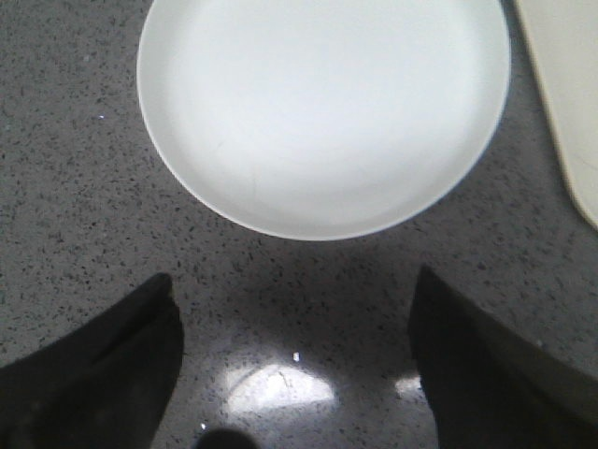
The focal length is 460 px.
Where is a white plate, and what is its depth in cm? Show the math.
Pixel: (316, 119)
Endpoints: (145, 120), (497, 120)
Size in pixels = 497 - 145 = 352 px
Physical size ≈ 17.2 cm
Depth = focal length * physical size / size in pixels = 460 * 17.2 / 352 = 22.5 cm
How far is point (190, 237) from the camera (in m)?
0.242
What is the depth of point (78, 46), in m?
0.277
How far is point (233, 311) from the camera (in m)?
0.229
